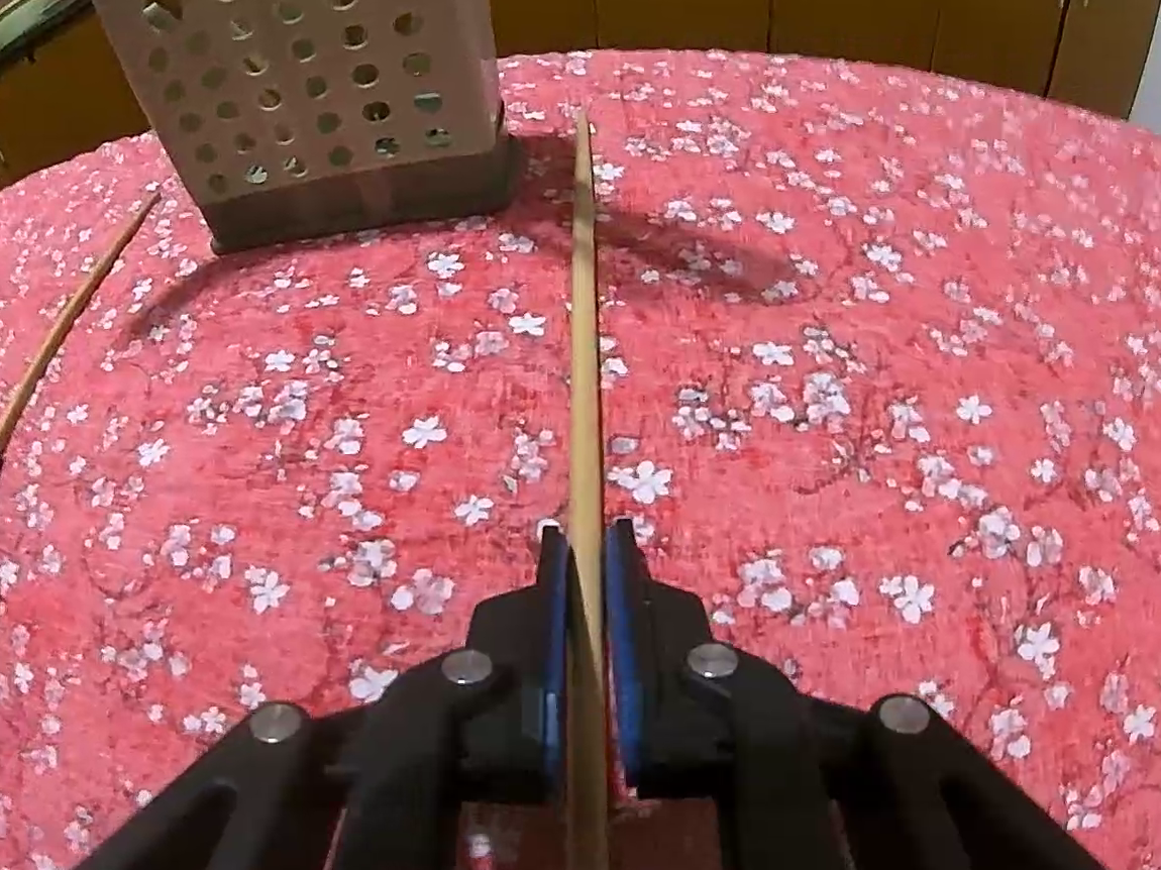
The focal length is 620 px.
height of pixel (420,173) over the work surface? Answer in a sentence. Relative to the work surface, the height of pixel (420,173) is 0.018 m.
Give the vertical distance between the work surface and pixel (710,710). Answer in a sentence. Measured up from the work surface, pixel (710,710) is at 0.040 m.
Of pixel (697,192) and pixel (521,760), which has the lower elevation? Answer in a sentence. The one that's lower is pixel (697,192).
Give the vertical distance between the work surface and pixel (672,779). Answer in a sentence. Pixel (672,779) is 0.042 m above the work surface.
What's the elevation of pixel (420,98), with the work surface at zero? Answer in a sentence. Measured up from the work surface, pixel (420,98) is at 0.047 m.
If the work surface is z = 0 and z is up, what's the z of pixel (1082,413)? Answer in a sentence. Pixel (1082,413) is 0.000 m above the work surface.
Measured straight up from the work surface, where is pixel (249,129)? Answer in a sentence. Relative to the work surface, the height of pixel (249,129) is 0.049 m.
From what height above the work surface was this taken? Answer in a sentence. The lens's height over the work surface is 0.123 m.
